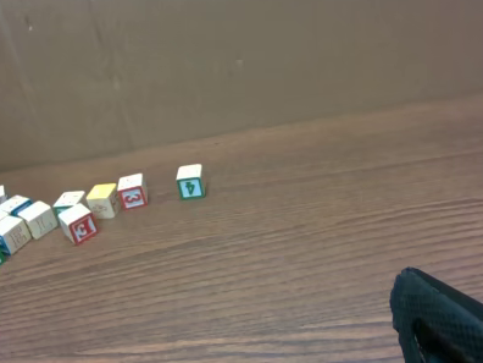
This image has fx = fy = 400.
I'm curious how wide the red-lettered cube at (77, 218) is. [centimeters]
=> Approx. 3.5 centimeters
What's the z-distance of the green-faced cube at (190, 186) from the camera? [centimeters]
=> Approx. 47.7 centimeters
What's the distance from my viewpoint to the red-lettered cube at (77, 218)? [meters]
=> Approx. 0.438 meters
